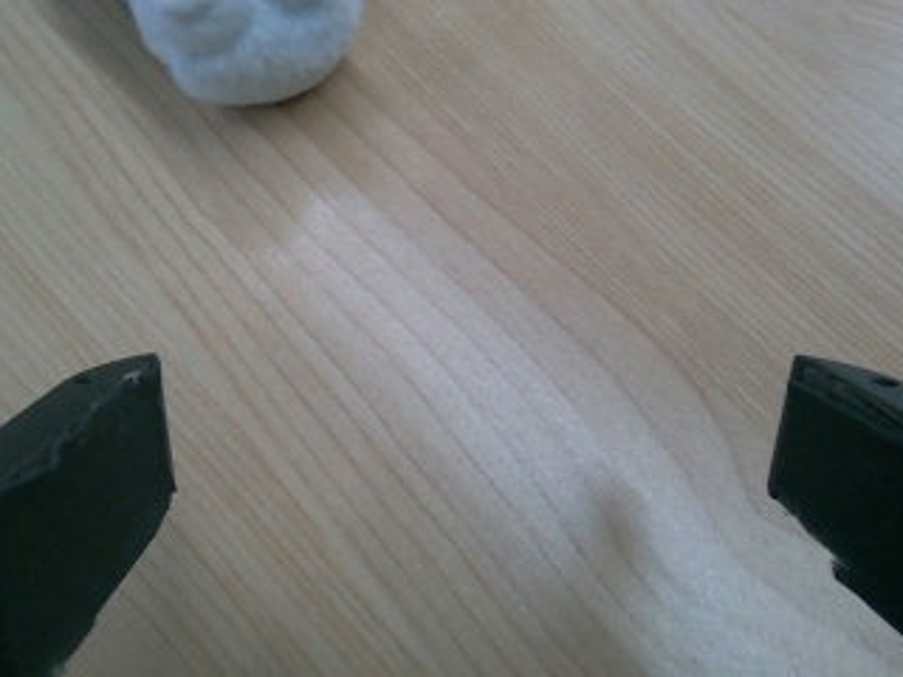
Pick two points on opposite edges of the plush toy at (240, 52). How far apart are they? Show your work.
True span ≈ 4.6 cm
Opposite edges: (153, 52), (345, 52)
Span in the image = 345 − 153 = 192 px
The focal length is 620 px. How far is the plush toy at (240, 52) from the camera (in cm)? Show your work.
Depth = focal length × true span / span in the image = 620 × 4.6 / 192 = 14.9 cm
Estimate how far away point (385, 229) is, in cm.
15.6
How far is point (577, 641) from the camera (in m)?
0.120
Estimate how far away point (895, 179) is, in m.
0.160
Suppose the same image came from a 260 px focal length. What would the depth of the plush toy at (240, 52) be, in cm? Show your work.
Depth = focal length × true span / span in the image = 260 × 4.6 / 192 = 6.2 cm
